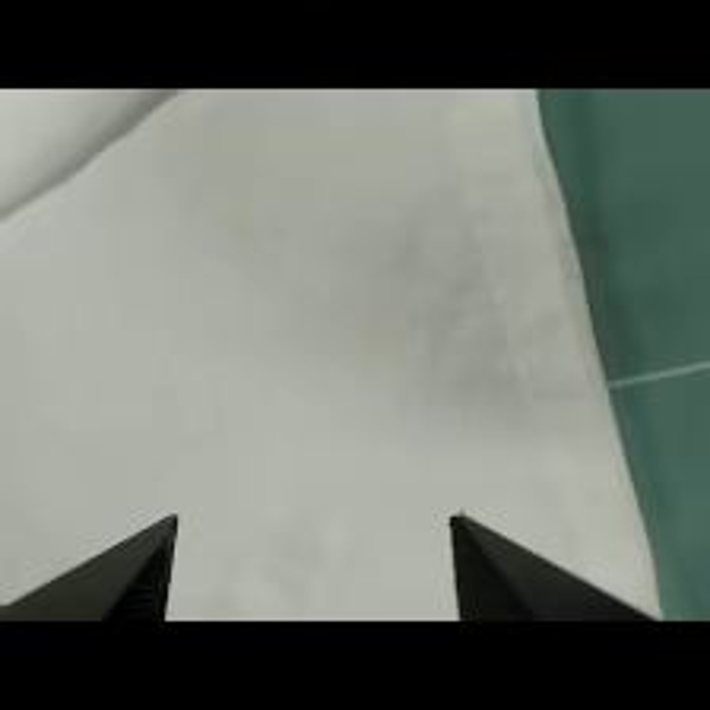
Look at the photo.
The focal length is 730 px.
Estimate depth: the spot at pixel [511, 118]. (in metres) 0.189
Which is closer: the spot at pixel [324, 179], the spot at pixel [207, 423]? spot at pixel [324, 179]
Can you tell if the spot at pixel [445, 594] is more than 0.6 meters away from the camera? No.
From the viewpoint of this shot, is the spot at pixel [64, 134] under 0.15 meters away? No.
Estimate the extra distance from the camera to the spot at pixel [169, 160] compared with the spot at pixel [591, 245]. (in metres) 0.077
